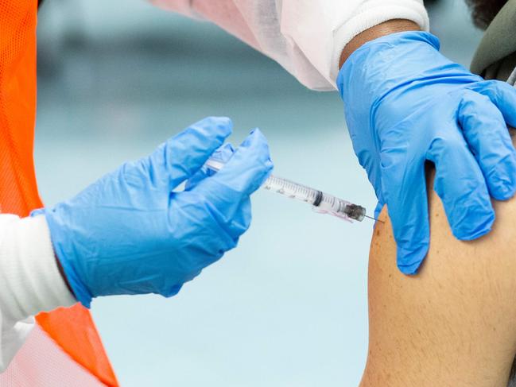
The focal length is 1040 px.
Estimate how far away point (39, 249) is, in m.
0.52
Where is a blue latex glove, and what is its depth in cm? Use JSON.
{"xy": [158, 216], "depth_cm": 52.0}
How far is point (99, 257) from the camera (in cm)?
52.0
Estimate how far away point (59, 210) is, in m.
0.53
